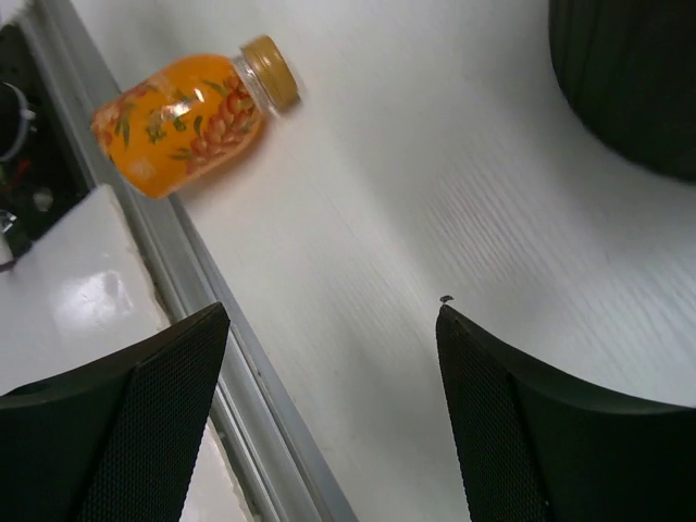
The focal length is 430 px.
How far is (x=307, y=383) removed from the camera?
10.46 inches

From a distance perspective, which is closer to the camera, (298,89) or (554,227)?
(554,227)

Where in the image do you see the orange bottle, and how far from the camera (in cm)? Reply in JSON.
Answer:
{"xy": [190, 125], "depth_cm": 23.8}

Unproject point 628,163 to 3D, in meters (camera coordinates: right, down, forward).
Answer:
(0.140, -0.052, 0.211)

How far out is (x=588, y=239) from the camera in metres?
0.216

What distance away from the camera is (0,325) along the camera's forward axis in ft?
1.199

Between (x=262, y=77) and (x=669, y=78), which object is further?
(x=262, y=77)

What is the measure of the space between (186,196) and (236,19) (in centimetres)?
13.2

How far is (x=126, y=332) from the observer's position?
12.35 inches

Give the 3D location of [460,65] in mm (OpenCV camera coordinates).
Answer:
(65, -117, 245)

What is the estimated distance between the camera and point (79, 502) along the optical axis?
0.071 meters

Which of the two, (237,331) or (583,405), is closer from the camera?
(583,405)

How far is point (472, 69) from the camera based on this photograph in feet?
0.794

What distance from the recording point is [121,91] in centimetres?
34.0

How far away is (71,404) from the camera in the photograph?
68mm

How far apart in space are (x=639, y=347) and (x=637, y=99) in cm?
11.7

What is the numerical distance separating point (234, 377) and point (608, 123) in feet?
0.846
